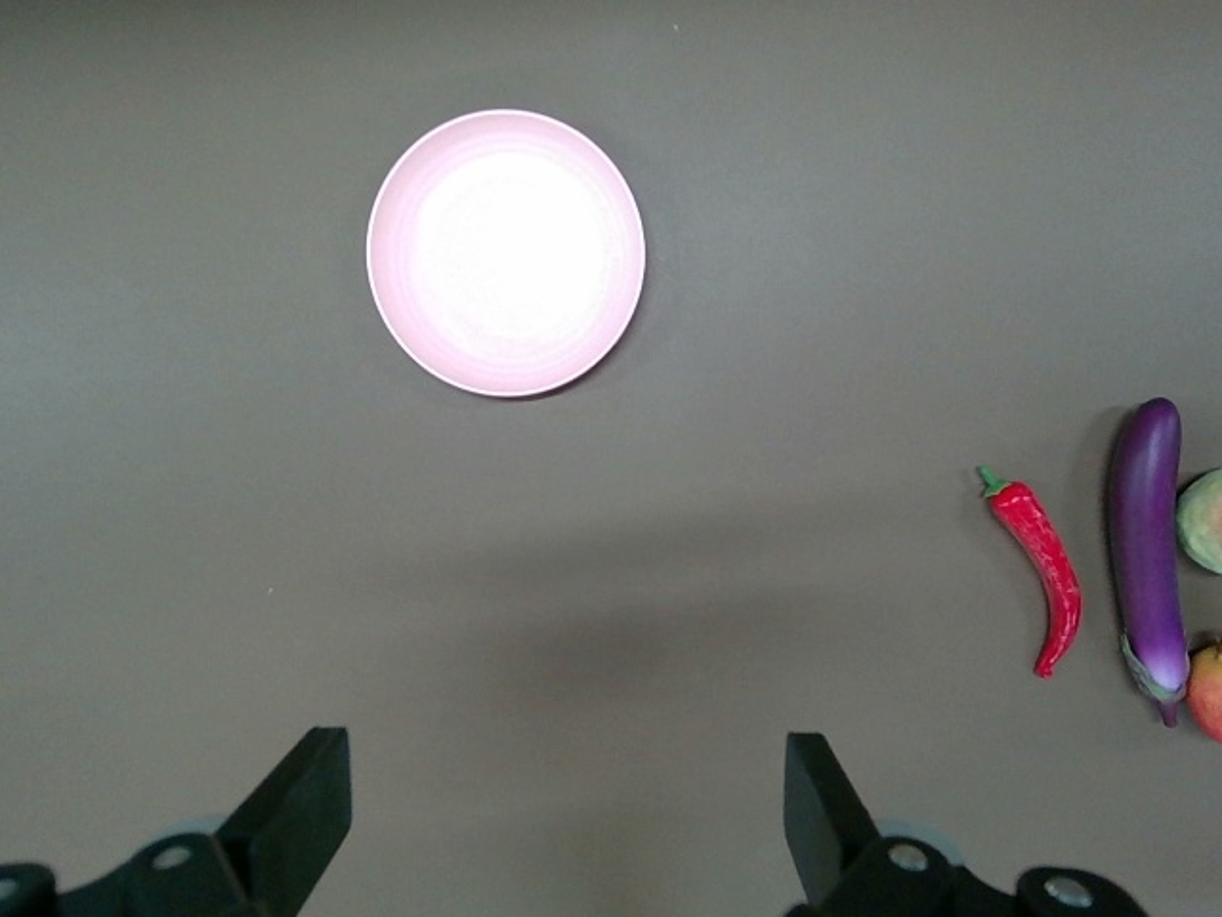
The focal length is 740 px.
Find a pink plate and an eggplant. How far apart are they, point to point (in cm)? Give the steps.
Pink plate: at (508, 253), depth ≈ 53.8 cm
Eggplant: at (1146, 545), depth ≈ 53.0 cm
Offset in the image plane ≈ 50.8 cm
Depth offset = 53.8 - 53.0 = 0.8 cm
Straight-line distance = sqrt(offset in the image plane^2 + depth offset^2) = sqrt(50.8^2 + 0.8^2) = 50.8 cm
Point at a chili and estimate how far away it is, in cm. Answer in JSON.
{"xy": [1056, 572], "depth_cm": 54.2}
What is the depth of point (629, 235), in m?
0.523
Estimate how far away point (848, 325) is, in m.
0.544
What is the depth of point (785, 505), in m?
0.561
